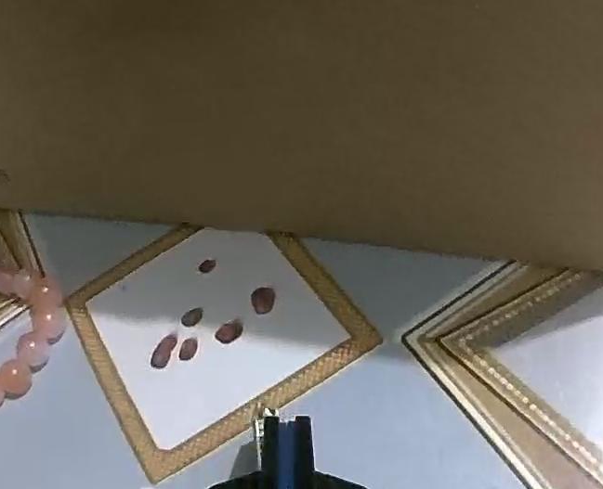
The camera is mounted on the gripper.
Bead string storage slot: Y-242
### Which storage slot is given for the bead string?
The bead string goes in slot Y-242.

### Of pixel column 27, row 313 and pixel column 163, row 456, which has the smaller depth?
Pixel column 163, row 456.

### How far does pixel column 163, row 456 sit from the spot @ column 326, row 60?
Around 0.096 m.

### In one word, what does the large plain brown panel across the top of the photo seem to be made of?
Cardboard

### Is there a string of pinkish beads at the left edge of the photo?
Yes, there is

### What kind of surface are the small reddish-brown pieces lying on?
A pale surface with gold-bordered diamond patterns

